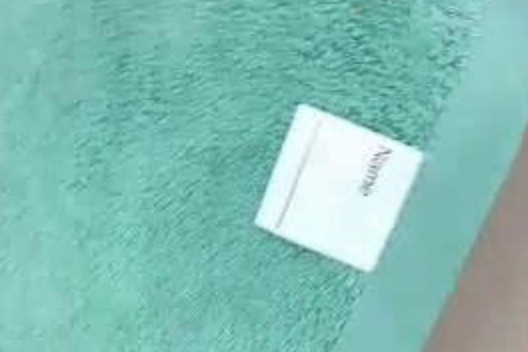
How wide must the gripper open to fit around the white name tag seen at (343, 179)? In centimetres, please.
3.2
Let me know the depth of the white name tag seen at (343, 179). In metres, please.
0.177
